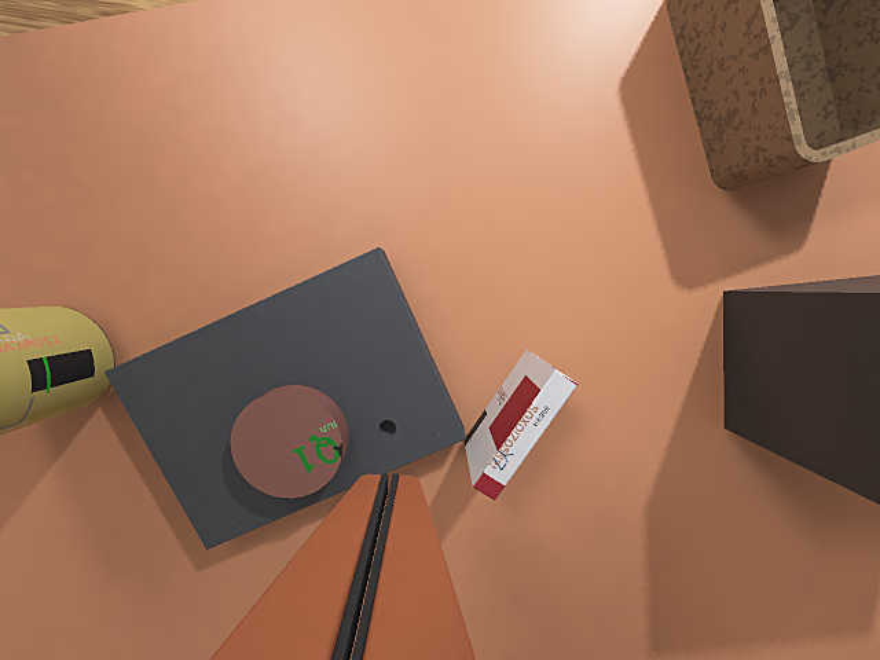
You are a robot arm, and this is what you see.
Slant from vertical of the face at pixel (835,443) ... 0°
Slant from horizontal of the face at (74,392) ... 89°
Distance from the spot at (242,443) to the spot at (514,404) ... 124 mm
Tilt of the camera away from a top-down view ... 7°
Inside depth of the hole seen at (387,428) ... 6 mm
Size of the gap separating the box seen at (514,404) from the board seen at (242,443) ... 4 mm
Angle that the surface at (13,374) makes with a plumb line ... 0°
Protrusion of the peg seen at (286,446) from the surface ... 12 mm
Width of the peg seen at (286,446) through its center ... 51 mm
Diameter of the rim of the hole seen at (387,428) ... 9 mm
